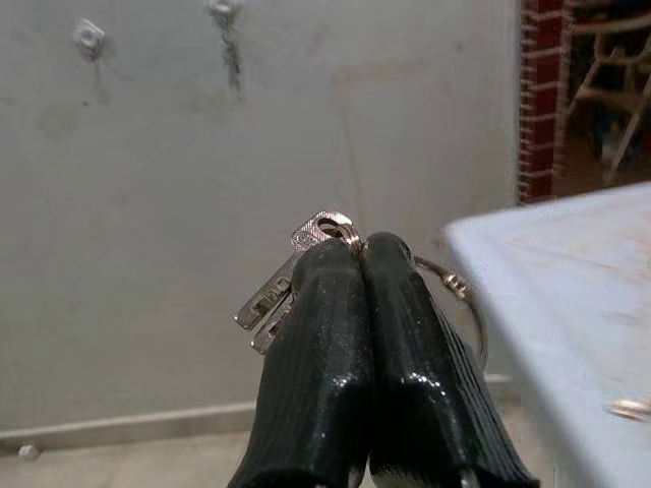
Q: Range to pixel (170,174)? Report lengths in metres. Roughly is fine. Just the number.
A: 0.79
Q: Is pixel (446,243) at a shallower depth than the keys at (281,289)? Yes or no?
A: no
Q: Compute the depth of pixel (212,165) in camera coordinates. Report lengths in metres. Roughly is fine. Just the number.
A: 0.78
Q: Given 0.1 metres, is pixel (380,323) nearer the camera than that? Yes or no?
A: yes
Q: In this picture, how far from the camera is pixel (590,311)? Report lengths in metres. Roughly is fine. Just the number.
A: 0.24
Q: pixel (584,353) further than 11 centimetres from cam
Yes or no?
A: yes
